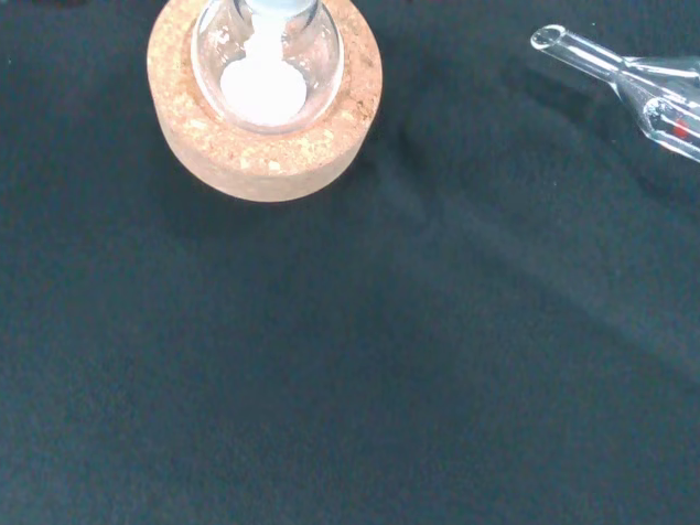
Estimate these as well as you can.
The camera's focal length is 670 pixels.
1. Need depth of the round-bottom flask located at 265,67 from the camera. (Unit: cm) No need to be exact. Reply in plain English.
It's about 21 centimetres away.
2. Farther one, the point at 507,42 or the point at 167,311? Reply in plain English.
The point at 507,42, by depth.
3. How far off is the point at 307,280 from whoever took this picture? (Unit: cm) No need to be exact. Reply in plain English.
That's 24 centimetres.
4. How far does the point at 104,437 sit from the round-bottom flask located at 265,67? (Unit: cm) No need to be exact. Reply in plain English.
They're about 13 centimetres apart.
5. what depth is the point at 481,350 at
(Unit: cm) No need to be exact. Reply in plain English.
It's about 25 centimetres away.
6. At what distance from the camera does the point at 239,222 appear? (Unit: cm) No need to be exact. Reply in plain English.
Depth: 24 centimetres.
